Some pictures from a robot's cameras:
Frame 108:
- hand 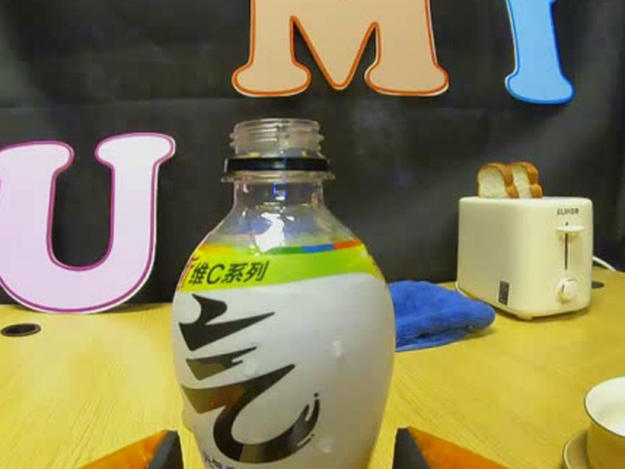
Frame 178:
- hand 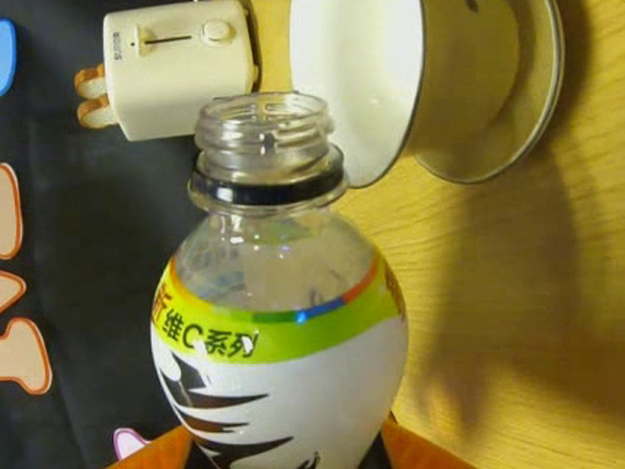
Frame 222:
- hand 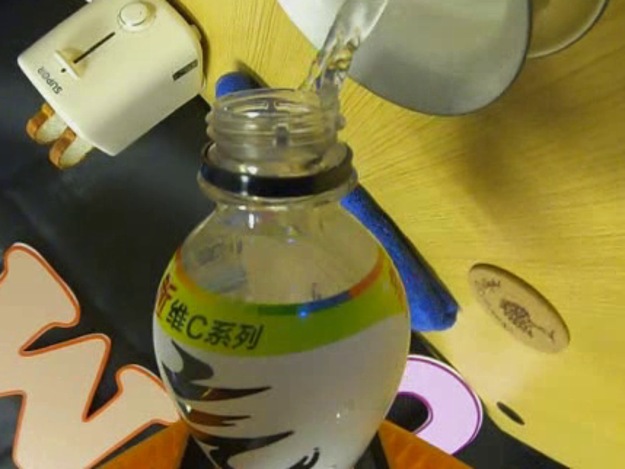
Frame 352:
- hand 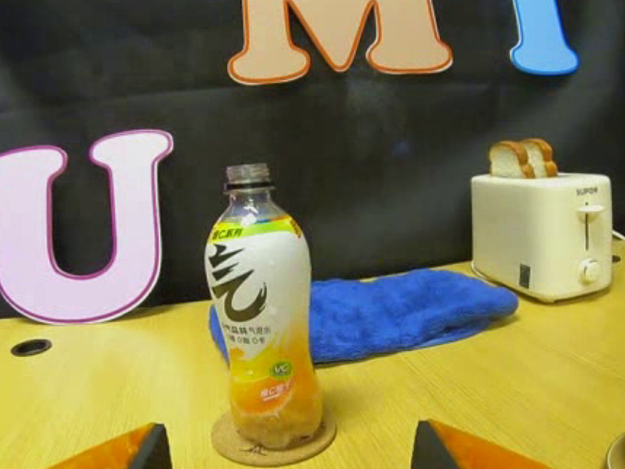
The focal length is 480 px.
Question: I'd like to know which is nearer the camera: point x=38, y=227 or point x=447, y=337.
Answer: Point x=447, y=337.

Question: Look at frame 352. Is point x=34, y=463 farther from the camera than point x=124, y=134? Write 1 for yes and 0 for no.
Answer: 0

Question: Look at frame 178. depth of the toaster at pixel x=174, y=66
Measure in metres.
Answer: Approx. 0.397 metres.

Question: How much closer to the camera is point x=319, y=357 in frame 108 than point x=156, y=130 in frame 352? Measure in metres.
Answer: 0.477 metres.

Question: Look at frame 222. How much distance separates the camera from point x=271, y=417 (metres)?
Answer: Approx. 0.080 metres.

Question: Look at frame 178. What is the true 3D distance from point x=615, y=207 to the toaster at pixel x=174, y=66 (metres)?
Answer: Approx. 0.398 metres.

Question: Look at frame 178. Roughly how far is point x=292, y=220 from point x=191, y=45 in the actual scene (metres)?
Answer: Approx. 0.388 metres.

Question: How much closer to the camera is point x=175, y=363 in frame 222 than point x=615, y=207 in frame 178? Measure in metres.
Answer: 0.022 metres.

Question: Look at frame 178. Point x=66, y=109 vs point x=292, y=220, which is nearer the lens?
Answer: Point x=292, y=220.

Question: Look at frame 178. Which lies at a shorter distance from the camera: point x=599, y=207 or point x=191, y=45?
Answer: Point x=599, y=207.

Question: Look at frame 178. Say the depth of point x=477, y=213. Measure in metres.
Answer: Approx. 0.166 metres.

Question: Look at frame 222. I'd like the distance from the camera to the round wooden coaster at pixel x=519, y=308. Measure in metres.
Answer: Approx. 0.303 metres.

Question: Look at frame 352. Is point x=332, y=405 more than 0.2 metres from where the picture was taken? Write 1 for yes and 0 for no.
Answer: 1

